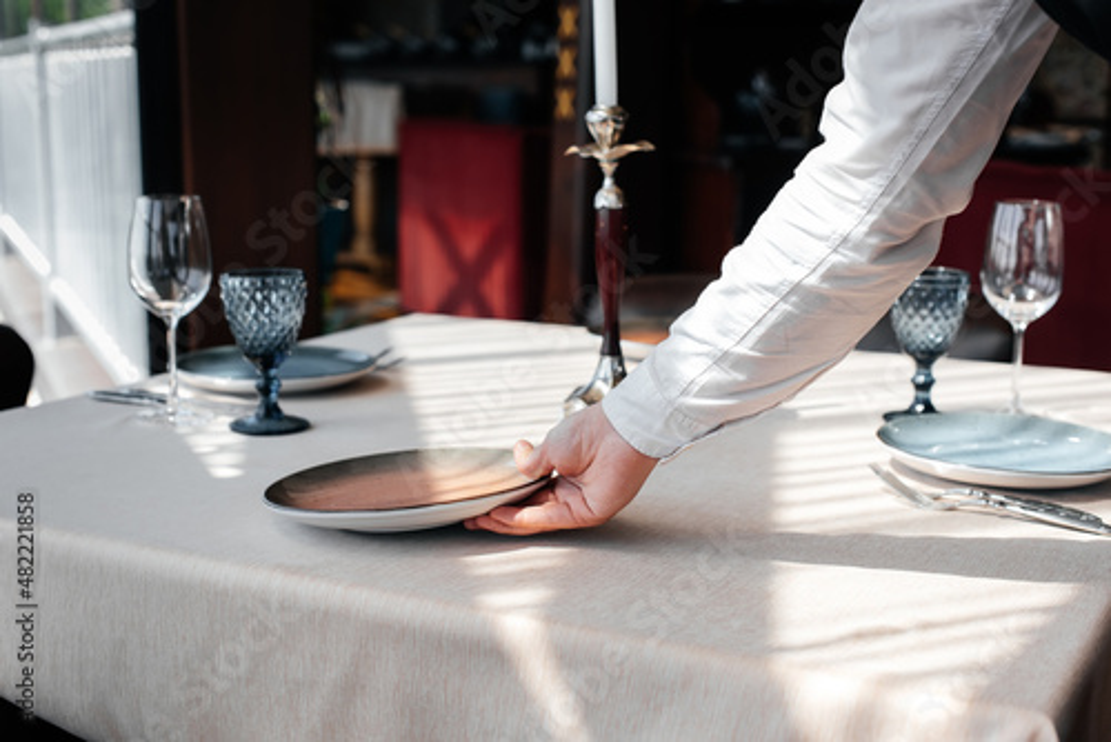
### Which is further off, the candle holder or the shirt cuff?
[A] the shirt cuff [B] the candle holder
B

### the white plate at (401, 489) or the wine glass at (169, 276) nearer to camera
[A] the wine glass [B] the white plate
B

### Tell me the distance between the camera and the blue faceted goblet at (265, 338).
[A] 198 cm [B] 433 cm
A

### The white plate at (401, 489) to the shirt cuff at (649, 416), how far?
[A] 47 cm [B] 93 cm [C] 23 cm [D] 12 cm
C

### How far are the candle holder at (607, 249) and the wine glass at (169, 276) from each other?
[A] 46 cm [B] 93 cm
A

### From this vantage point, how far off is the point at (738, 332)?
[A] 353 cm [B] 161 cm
B

